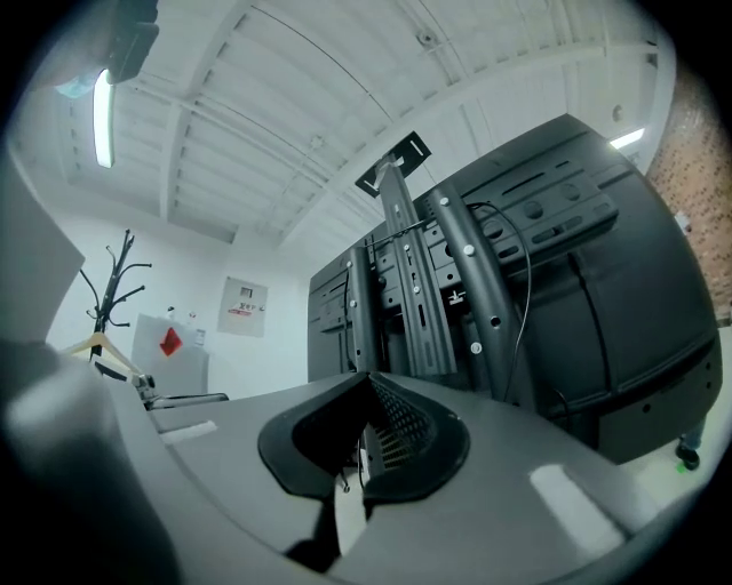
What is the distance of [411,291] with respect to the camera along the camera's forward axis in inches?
11.38

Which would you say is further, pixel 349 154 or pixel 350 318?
pixel 349 154

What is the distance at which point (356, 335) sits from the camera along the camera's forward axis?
0.297m

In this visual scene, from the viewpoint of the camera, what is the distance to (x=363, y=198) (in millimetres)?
1789

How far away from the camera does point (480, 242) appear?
0.610 feet

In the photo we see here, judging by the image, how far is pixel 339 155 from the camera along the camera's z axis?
1322 millimetres

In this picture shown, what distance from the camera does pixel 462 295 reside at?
0.237 meters

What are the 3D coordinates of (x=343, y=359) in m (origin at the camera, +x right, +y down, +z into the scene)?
(-0.071, 0.218, 0.502)

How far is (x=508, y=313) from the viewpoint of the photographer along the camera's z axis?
5.78 inches

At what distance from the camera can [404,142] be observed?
0.411m

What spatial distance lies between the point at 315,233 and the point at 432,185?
158.4cm

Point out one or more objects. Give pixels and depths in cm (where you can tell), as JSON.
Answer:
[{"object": "thin strand", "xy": [344, 487]}, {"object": "screen stand", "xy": [406, 295], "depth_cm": 29.2}]

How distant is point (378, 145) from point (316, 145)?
52.2 centimetres

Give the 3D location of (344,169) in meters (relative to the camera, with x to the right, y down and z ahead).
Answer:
(-0.203, -1.095, 1.393)

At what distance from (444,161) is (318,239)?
181.5 centimetres

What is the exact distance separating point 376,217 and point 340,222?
0.467 metres

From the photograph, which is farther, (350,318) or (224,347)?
(224,347)
